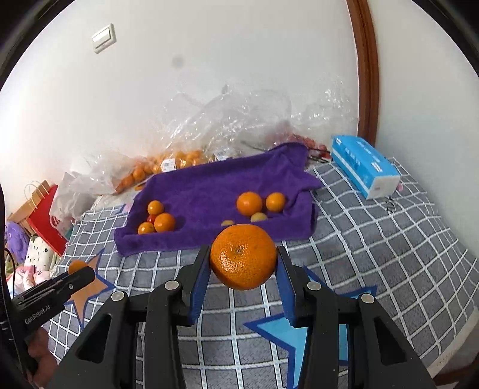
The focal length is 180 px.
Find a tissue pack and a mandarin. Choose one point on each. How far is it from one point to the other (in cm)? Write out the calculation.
Tissue pack: pixel (363, 165), depth ~ 27.9 cm
Mandarin: pixel (243, 256), depth ~ 10.0 cm
Offset in the image plane ~ 24.2 cm
Depth offset = 27.9 - 10.0 = 17.9 cm
Total distance = sqrt(offset in the image plane**2 + depth offset**2) = sqrt(24.2**2 + 17.9**2) = 30.1 cm
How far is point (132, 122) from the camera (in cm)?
47.7
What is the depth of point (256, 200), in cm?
30.0
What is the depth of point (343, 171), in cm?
34.9
